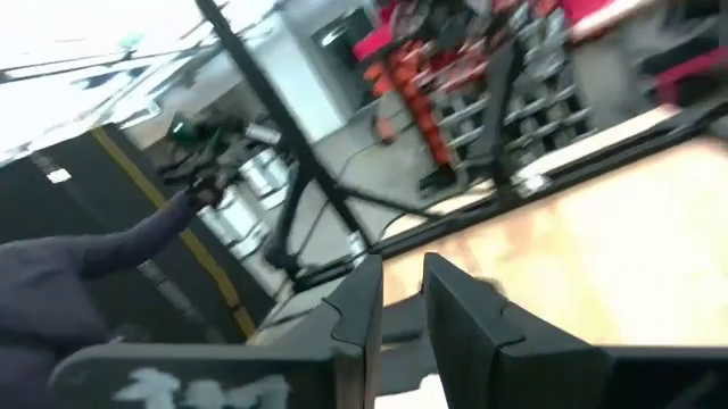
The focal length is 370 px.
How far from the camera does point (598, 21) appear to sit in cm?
197.7

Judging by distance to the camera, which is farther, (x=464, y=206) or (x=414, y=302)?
(x=464, y=206)

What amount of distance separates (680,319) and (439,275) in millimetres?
530

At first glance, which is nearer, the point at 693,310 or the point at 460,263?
the point at 693,310

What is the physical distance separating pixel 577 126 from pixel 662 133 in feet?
5.618

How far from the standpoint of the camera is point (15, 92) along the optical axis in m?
3.101

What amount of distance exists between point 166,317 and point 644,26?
3.968 metres

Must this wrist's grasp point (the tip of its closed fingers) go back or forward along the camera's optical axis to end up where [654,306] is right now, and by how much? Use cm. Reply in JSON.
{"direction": "forward", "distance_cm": 37.0}

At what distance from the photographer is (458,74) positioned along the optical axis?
7.549 feet

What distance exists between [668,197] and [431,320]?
2.366ft

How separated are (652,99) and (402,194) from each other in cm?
189.9

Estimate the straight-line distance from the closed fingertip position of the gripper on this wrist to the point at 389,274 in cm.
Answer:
77.6

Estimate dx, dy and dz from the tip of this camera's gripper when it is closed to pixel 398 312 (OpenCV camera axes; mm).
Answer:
(45, 161, 509)

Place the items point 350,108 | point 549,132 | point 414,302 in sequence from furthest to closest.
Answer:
point 350,108 > point 549,132 > point 414,302

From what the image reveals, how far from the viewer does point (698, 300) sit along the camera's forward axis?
0.455 meters

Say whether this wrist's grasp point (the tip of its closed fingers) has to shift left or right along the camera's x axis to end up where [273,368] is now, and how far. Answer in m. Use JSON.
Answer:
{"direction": "left", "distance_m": 0.019}

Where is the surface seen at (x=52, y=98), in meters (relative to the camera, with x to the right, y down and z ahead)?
(-2.850, -0.982, 3.313)

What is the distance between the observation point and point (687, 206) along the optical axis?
580 mm

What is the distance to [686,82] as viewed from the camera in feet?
7.389

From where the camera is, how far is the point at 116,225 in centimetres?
205.2

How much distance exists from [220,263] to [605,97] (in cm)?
322.0

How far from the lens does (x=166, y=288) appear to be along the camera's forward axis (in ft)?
7.534

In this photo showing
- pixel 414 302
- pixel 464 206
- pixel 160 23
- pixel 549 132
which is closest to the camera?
pixel 414 302

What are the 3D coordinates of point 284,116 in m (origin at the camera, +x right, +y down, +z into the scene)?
(-0.185, -0.205, 0.841)

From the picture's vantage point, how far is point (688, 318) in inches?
17.49

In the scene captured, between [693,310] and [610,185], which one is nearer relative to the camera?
[693,310]

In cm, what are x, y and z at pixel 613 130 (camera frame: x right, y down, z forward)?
(58.5, -17.9, 86.0)
